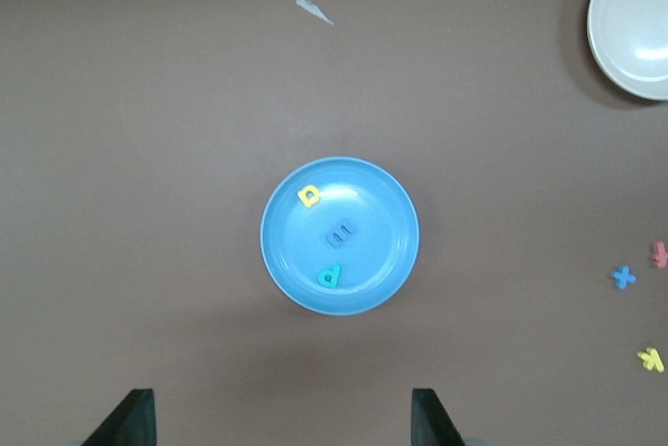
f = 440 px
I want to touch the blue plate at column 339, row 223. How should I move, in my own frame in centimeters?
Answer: right 4.4, up 4.2, forward 39.8
